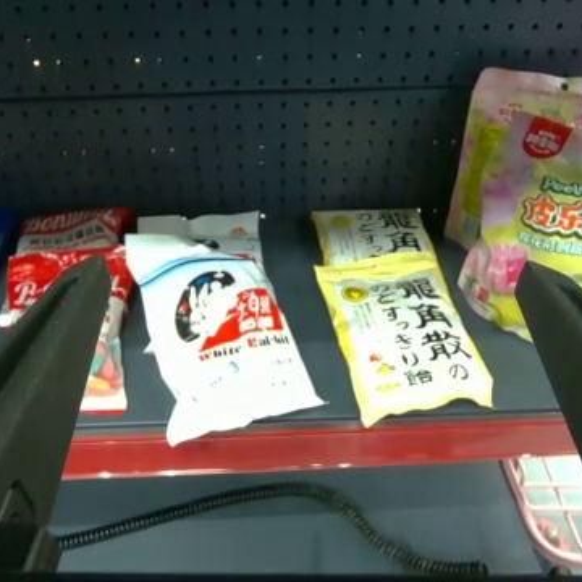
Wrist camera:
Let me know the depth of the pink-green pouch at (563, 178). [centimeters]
45.5 centimeters
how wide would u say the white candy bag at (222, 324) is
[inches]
4.6 inches
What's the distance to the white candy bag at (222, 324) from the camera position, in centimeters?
47.2 centimeters
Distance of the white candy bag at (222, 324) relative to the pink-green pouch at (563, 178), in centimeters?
32.0 centimeters
